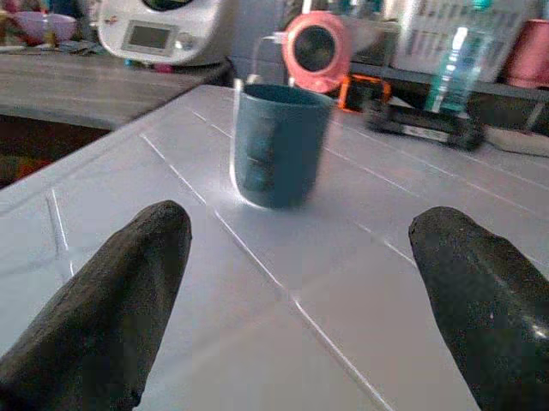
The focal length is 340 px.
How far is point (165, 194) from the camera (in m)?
0.270
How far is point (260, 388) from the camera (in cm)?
13.7
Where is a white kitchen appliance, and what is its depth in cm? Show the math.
Location: (159, 32)
Edges: (99, 32), (232, 32)
Size in pixels = 232 − 99 = 133 px
Actual size ≈ 30.9 cm
Distance from the camera = focal length × actual size ÷ size in pixels = 340 × 30.9 ÷ 133 = 79.0 cm
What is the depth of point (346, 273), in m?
0.207
